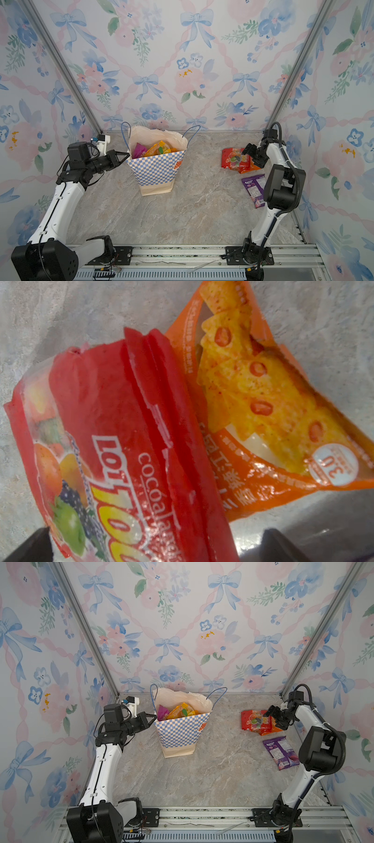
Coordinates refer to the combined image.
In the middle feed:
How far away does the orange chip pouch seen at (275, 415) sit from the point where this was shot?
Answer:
Roughly 4.5 inches from the viewpoint.
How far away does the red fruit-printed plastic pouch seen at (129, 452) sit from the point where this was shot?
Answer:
Roughly 3.7 inches from the viewpoint.
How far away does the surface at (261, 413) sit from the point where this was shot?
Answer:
Roughly 4.5 inches from the viewpoint.
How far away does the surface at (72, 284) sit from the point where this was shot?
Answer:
Roughly 6.9 inches from the viewpoint.
